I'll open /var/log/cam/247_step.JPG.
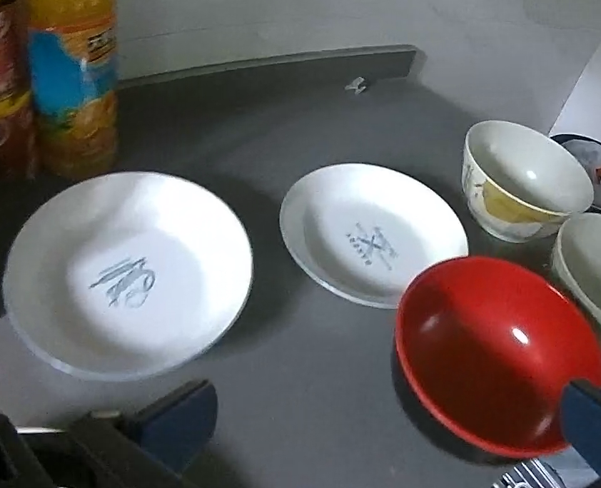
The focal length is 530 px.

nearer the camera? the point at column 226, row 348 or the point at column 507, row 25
The point at column 226, row 348

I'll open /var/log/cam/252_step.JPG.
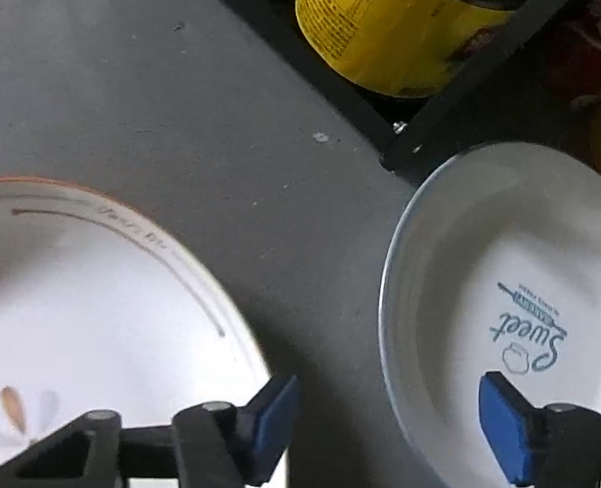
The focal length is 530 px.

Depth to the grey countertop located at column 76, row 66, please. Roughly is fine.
10 in

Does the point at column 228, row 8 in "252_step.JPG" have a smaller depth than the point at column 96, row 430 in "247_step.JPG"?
No

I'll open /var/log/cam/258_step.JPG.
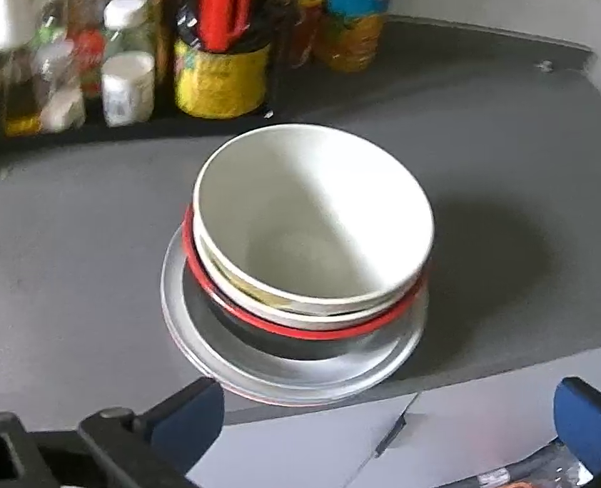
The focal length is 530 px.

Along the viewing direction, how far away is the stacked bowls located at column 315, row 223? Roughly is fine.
16 in

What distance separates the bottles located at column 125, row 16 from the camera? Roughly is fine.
18 in

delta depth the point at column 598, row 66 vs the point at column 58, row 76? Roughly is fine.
15 in

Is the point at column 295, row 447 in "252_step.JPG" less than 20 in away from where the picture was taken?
Yes

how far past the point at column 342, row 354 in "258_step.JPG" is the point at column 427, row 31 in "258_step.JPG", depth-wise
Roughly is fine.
14 in

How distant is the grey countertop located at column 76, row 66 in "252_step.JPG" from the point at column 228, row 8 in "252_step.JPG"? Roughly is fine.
4 in

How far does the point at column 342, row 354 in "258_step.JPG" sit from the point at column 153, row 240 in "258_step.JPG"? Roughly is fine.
8 in

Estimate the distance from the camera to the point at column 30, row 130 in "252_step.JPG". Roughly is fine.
9 in

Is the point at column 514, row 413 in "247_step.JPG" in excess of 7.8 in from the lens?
Yes

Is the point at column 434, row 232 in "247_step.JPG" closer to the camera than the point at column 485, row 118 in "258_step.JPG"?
Yes

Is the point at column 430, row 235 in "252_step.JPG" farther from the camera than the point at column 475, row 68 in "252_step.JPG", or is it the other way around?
The point at column 430, row 235 in "252_step.JPG"

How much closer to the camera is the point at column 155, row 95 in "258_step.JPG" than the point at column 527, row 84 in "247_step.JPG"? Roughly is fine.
16 in

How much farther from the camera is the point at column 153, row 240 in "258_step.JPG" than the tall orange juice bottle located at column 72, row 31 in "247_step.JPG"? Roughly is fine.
3 in

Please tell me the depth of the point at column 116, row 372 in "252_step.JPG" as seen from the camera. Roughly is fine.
8 in

